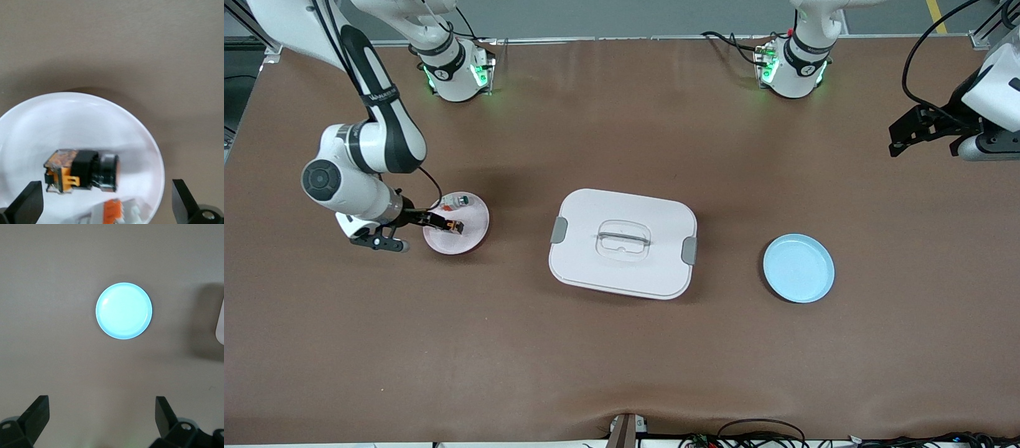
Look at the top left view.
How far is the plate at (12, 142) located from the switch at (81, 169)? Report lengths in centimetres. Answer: 8.2 cm or so.
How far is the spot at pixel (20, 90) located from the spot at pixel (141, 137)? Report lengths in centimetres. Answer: 12.8 cm or so.
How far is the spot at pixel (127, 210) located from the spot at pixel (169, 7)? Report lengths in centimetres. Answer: 20.7 cm or so.
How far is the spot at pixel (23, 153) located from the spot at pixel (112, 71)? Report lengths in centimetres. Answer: 12.6 cm or so.
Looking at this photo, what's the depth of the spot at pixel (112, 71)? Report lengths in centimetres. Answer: Around 21.0 cm.
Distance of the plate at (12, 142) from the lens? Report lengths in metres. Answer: I'd say 0.229 m.
